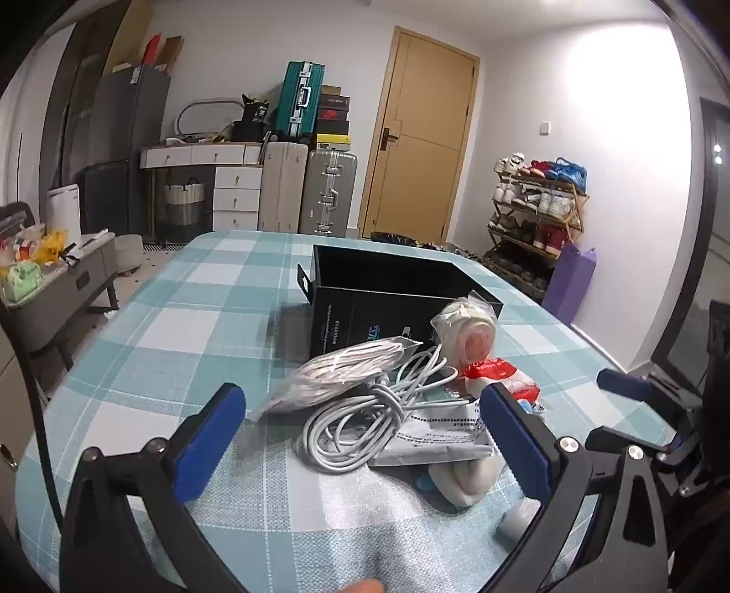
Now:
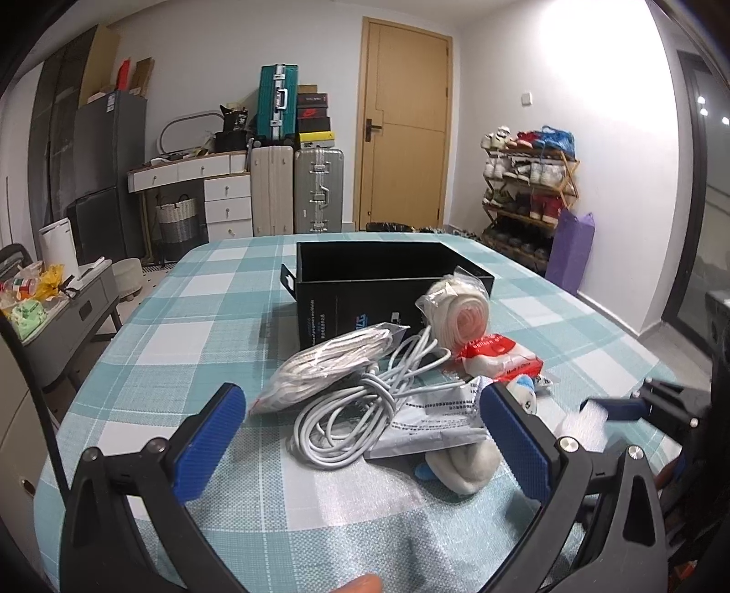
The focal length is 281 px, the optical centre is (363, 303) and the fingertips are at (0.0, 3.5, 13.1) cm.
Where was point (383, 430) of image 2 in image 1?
[389, 440]
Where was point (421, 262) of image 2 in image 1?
[431, 279]
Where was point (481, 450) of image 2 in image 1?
[483, 465]
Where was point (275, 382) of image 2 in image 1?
[291, 383]
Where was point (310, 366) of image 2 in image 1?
[328, 371]
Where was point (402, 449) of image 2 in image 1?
[407, 459]
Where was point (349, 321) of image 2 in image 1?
[362, 330]
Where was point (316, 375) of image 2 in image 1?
[334, 381]
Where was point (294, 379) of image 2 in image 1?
[313, 383]
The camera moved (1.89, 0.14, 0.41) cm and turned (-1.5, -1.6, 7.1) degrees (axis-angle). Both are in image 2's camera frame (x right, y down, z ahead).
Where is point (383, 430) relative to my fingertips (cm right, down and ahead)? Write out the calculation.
Same point in image 1: (389, 440)
Lens distortion: small
Without the rotation = (389, 440) rotated by (1.5, 1.6, -7.1) degrees = (413, 427)
Disparity in x = 413 - 383 = 30 px
Pixels from centre = 413 - 363 = 50 px
Depth = (focal length * move right - pixels from centre * move ahead) / disparity = (281 * 1.89 - 50 * 0.41) / 30 = (531.09 - 20.5) / 30 = 510.59 / 30 = 17.0 cm
Right of the camera: about 1.3 cm
Down from the camera: about 8.3 cm
From the fingertips = (right, down, depth) - fingertips = (1.3, 8.3, 17.0) - (0.0, 3.5, 13.1) = (1.3, 4.8, 3.9) cm
Between the fingers? no
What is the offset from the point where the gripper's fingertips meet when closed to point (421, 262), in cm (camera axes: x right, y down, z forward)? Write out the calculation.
Same point in image 1: (431, 279)
Lens distortion: small
Without the rotation = (431, 279) rotated by (1.5, 1.6, -7.1) degrees = (436, 263)
Disparity in x = 436 - 421 = 15 px
Pixels from centre = 436 - 363 = 73 px
Depth = (focal length * move right - pixels from centre * move ahead) / disparity = (281 * 1.89 - 73 * 0.41) / 15 = (531.09 - 29.93) / 15 = 501.16 / 15 = 33.4 cm
Right of the camera: about 7.0 cm
Down from the camera: about -5.0 cm
From the fingertips = (right, down, depth) - fingertips = (7.0, -5.0, 33.4) - (0.0, 3.5, 13.1) = (7.0, -8.5, 20.3) cm
Between the fingers? no
